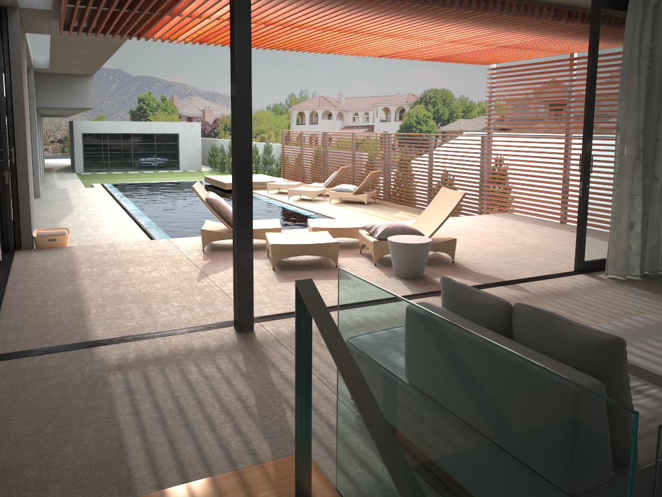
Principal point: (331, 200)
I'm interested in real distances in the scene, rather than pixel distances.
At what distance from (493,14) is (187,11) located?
3307 mm

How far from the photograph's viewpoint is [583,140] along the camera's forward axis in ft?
20.0

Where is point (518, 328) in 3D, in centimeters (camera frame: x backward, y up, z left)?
(-221, -49, -72)

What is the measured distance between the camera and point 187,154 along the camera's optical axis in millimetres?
33184

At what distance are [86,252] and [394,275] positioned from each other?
3843 mm

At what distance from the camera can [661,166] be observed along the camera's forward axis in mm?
6010

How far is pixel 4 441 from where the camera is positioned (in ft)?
9.23

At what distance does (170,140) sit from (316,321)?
1273 inches

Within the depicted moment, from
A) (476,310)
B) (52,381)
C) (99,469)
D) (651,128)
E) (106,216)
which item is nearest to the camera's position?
(476,310)

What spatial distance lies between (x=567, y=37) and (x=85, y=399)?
719cm

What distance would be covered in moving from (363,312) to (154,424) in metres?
1.52

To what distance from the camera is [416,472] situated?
6.22ft

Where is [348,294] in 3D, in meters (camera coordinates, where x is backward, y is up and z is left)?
(-2.27, -0.37, -0.07)

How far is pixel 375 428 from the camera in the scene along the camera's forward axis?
1700 millimetres

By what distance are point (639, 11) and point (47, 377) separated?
6039mm

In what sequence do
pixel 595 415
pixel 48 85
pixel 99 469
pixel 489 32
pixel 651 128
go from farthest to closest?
pixel 48 85, pixel 489 32, pixel 651 128, pixel 99 469, pixel 595 415

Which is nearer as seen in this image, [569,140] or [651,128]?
[651,128]

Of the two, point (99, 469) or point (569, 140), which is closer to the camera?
point (99, 469)

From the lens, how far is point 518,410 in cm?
146

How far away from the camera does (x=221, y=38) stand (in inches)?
312

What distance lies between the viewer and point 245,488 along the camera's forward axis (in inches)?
97.0

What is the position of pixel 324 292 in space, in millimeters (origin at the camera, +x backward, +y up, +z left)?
(-5485, -879, 65)
